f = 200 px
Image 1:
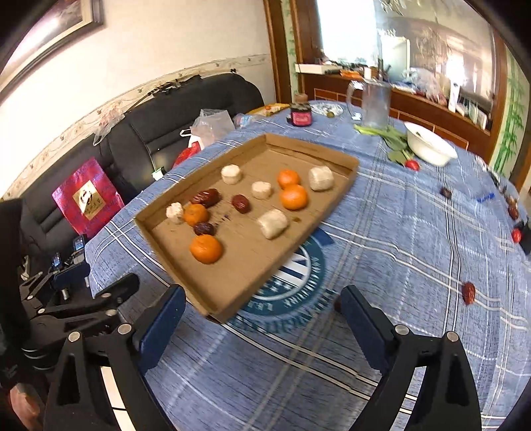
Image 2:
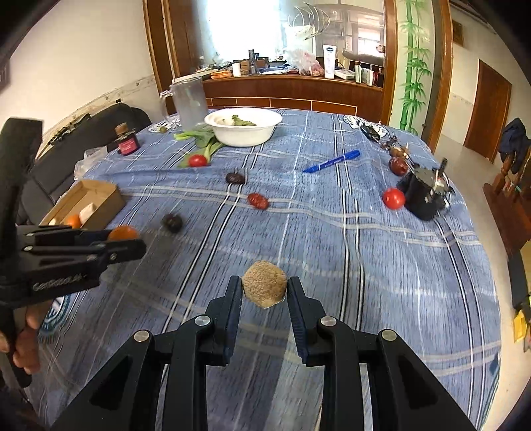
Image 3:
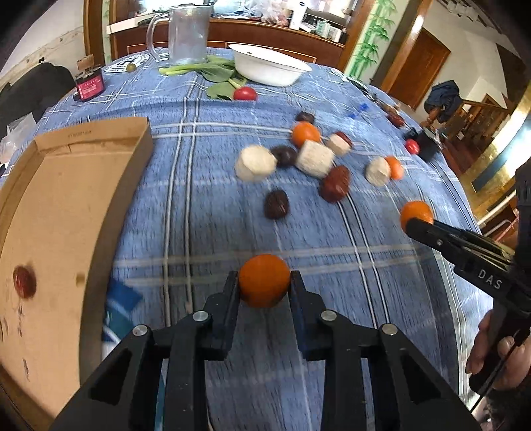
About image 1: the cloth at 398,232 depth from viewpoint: 9.1 inches.
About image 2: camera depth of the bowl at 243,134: 13.2 inches.
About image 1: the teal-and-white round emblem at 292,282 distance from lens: 8.2 inches.
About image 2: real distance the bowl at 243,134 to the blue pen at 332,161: 6.4 inches.
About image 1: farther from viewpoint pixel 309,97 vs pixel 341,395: Pixel 309,97.
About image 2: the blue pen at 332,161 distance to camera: 12.3 inches.
